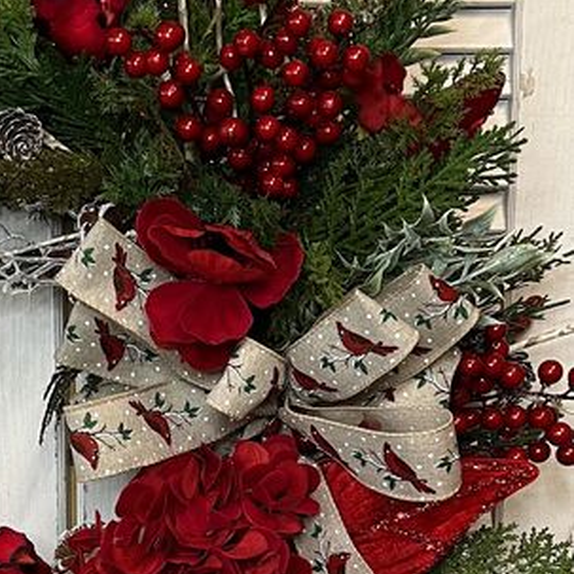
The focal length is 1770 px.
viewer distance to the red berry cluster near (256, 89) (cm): 139
